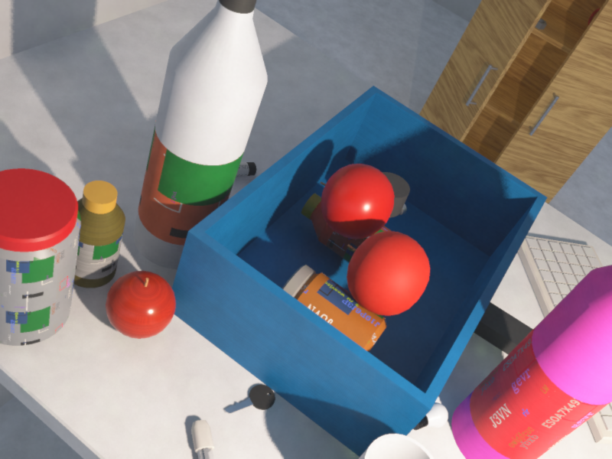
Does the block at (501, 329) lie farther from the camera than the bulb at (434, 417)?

yes

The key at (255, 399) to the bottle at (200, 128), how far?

The distance is about 26.2 cm.

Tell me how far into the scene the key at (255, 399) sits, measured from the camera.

64.1 cm, roughly.

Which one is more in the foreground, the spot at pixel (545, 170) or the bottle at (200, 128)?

That would be the bottle at (200, 128).

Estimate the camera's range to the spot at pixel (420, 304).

Estimated at 79.5 cm.

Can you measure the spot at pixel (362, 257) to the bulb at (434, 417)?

I get 18.2 cm.

